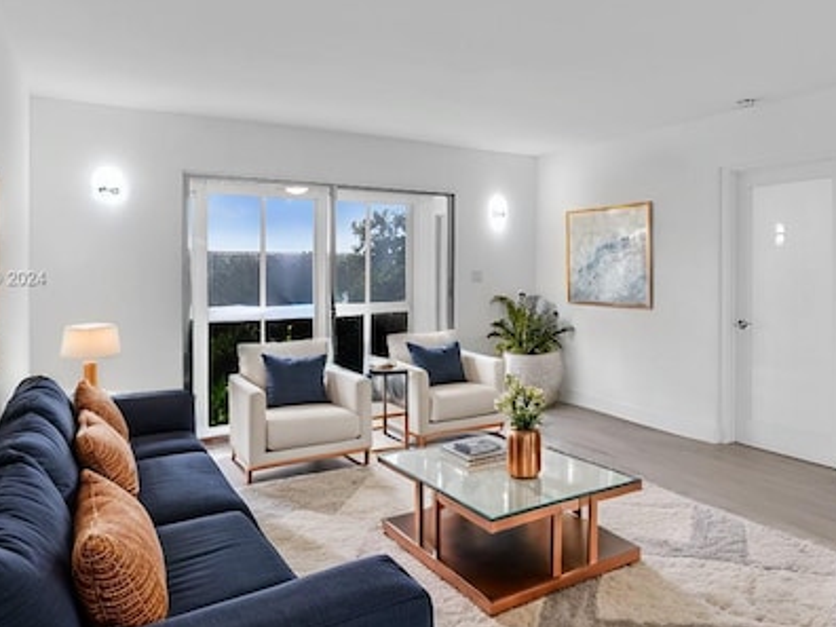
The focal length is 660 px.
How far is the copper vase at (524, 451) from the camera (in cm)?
297.7
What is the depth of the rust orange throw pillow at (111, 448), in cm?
231.8
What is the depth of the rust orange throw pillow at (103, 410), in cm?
292.0
